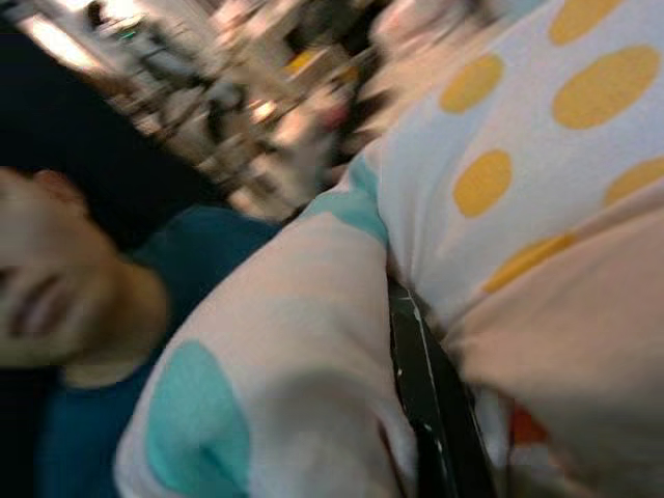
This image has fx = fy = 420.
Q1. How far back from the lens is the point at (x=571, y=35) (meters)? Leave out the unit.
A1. 0.074

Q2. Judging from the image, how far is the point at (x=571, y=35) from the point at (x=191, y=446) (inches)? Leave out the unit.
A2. 3.5

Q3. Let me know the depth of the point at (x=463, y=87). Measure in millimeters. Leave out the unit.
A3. 90

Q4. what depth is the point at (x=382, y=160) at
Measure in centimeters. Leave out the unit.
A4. 10.9

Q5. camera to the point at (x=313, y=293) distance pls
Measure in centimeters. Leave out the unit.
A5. 6.7

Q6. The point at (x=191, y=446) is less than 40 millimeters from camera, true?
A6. no

